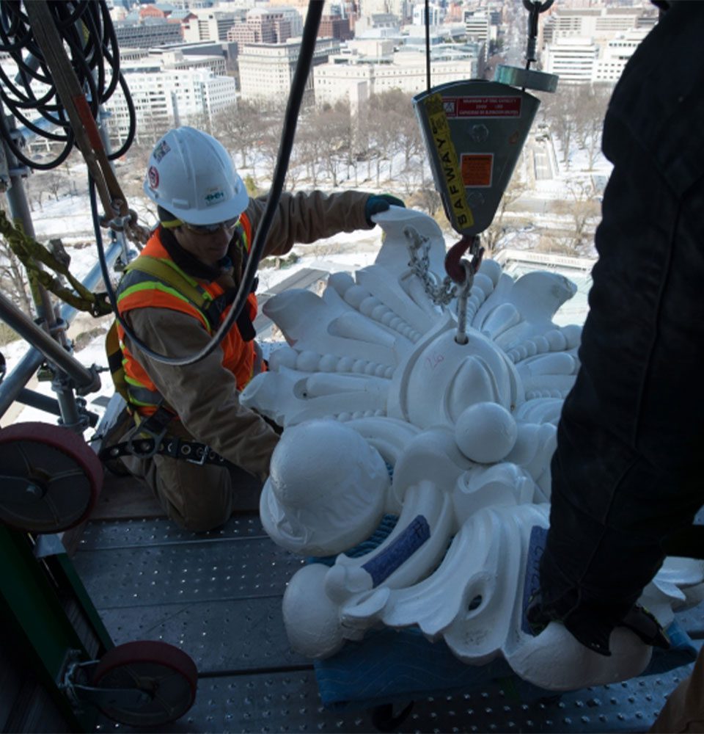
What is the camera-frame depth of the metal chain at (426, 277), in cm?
179.7
